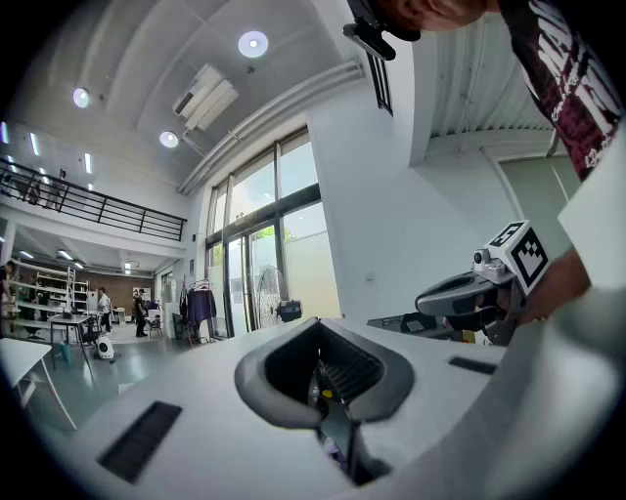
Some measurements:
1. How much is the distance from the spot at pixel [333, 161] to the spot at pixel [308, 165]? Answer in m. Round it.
0.7 m.
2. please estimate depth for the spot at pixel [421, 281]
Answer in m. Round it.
1.3 m.
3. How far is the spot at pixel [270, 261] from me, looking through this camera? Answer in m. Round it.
2.5 m.
